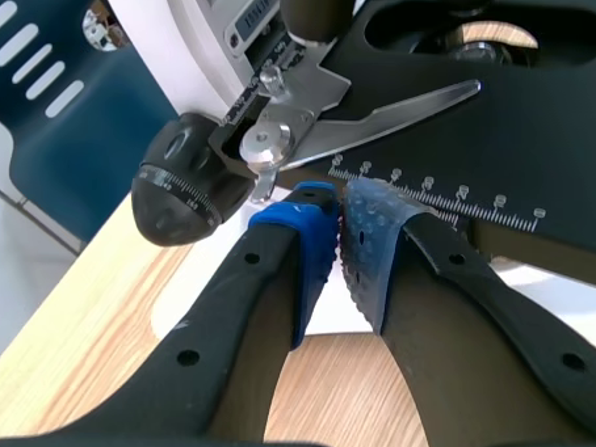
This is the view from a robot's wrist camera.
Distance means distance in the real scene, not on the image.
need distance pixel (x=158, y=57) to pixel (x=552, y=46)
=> 6.1 inches
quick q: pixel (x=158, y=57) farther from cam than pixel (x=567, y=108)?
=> yes
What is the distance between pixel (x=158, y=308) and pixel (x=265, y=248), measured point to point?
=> 9.6 inches
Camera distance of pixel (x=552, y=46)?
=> 6.7 inches
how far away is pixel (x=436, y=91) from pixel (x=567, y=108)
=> 1.5 inches
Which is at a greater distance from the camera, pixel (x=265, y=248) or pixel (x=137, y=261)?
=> pixel (x=137, y=261)
